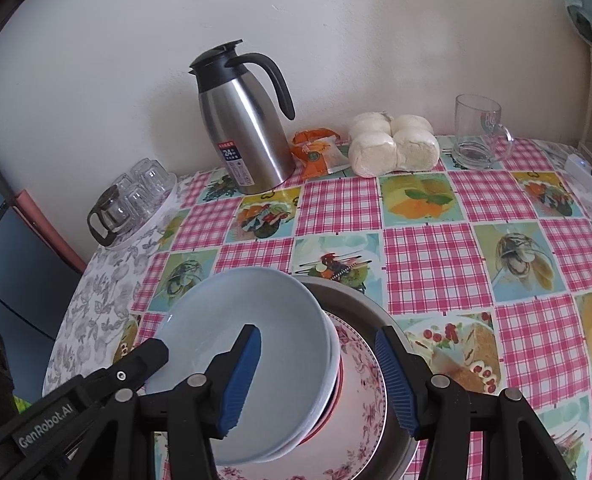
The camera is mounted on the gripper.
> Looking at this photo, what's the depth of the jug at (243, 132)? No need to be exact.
Looks like 40 centimetres.
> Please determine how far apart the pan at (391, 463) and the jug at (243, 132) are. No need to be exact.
It comes to 46 centimetres.
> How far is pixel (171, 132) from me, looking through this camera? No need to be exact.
Roughly 59 centimetres.
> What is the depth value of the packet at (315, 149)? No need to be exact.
Maybe 43 centimetres.
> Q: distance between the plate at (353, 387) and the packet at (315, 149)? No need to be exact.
Approximately 37 centimetres.
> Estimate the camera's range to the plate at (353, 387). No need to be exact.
Depth: 19 centimetres.
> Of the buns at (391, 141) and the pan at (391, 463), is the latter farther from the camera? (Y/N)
N.
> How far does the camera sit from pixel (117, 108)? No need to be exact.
53 centimetres from the camera.
